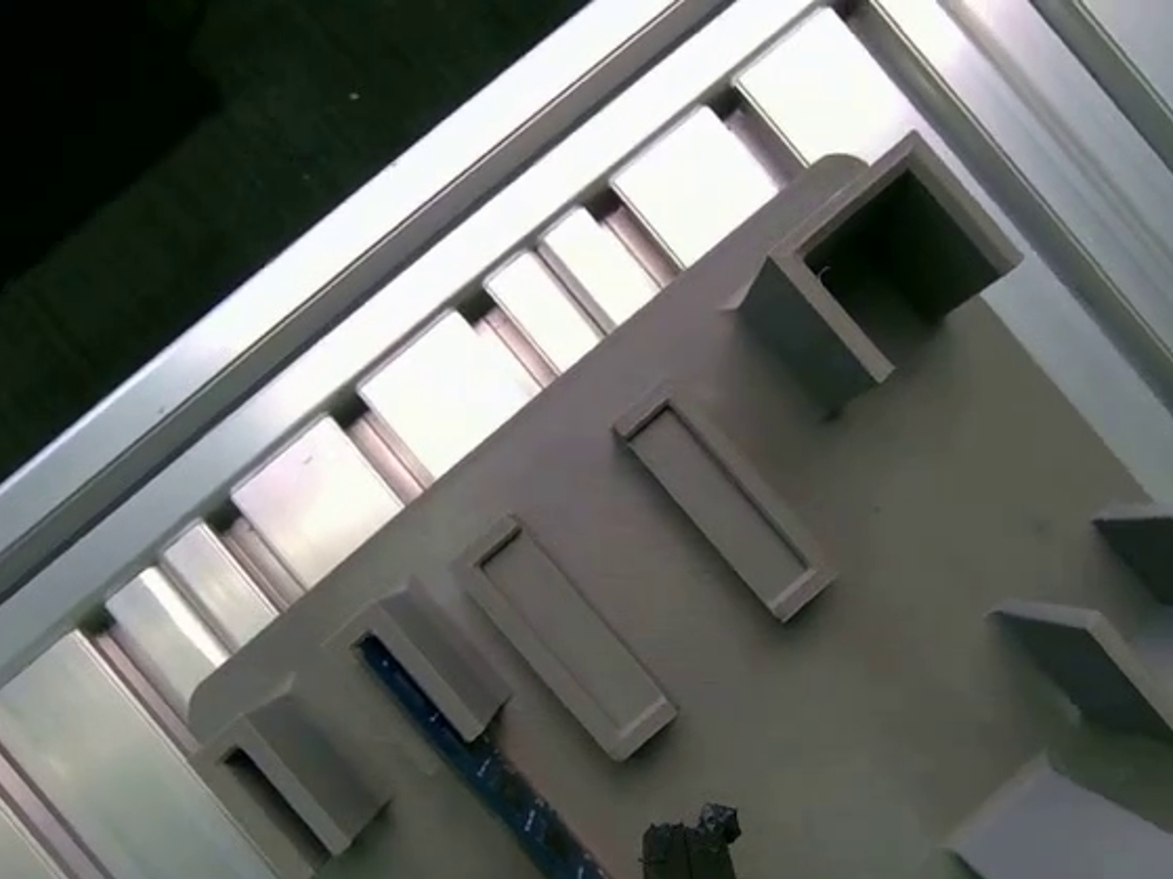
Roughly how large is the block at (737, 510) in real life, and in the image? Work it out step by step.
Actual span ≈ 5.8 cm
Edges: (641, 400), (813, 598)
Span in the image = √((813 - 641)² + (598 - 400)²) = 262 px
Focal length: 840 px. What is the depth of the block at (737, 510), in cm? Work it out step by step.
Distance = focal length · actual span / span in the image = 840 · 5.8 / 262 = 18.6 cm
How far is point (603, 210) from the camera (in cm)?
20.4
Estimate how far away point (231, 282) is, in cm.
100.6
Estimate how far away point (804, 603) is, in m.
0.18
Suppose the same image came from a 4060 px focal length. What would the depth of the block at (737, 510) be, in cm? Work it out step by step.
Distance = focal length · actual span / span in the image = 4060 · 5.8 / 262 = 89.9 cm
